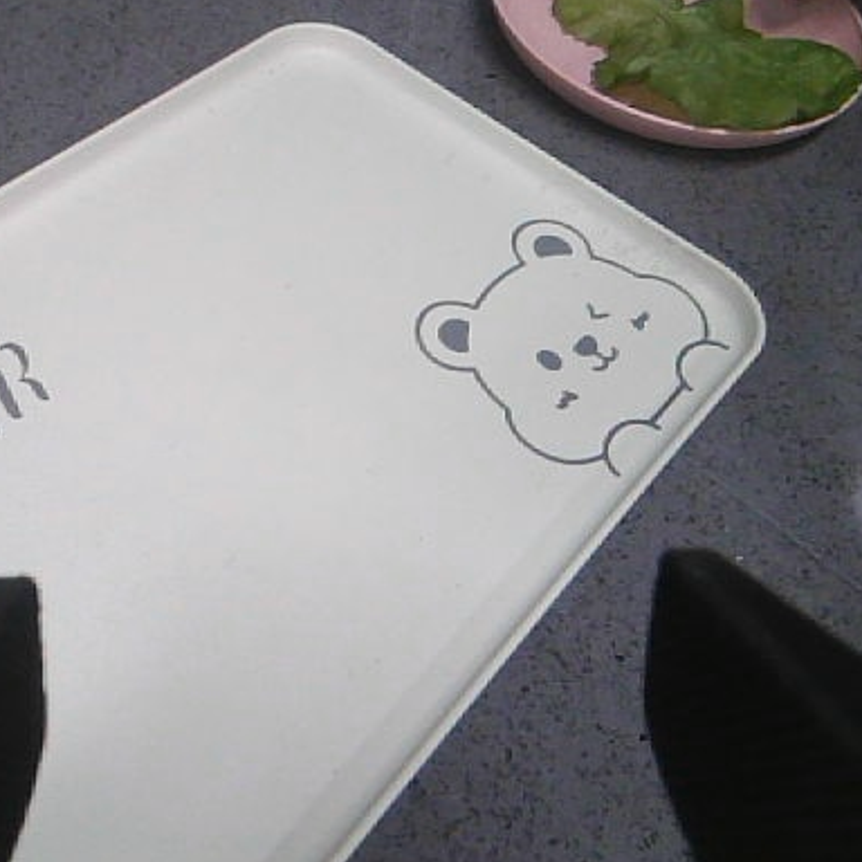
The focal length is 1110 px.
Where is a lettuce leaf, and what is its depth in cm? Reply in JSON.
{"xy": [732, 77], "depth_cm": 53.6}
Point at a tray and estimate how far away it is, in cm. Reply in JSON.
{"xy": [254, 376], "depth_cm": 42.0}
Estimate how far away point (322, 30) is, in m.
0.54
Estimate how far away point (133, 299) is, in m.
0.43
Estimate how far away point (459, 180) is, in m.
0.50
